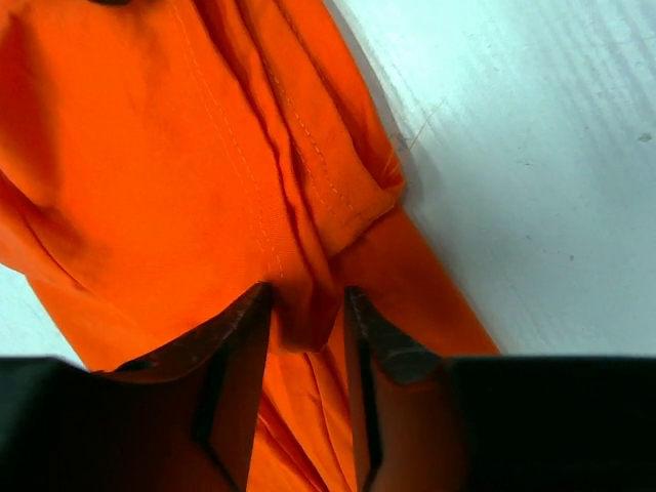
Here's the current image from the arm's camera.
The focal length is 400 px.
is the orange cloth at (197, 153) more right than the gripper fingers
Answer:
nope
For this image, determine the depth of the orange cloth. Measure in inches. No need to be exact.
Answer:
6
